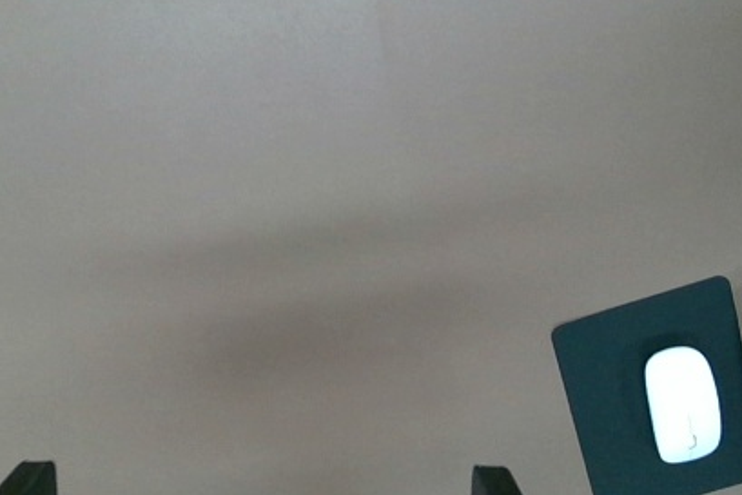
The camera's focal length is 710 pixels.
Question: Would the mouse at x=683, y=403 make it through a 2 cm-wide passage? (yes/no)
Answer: no

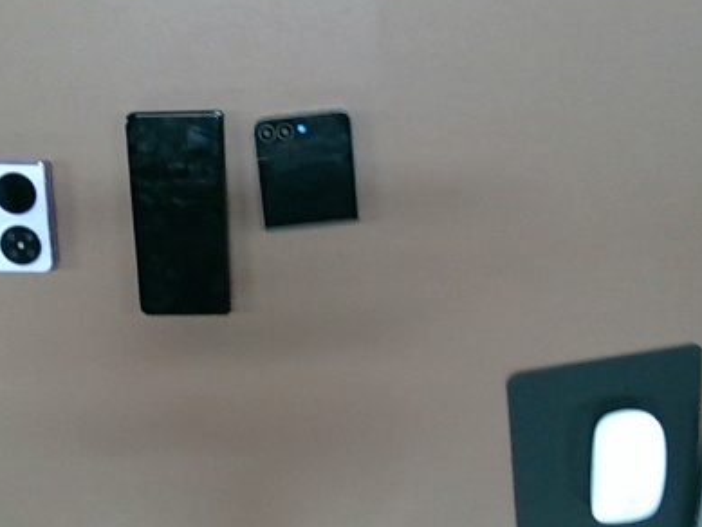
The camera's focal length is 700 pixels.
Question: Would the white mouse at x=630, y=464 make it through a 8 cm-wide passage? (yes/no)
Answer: yes

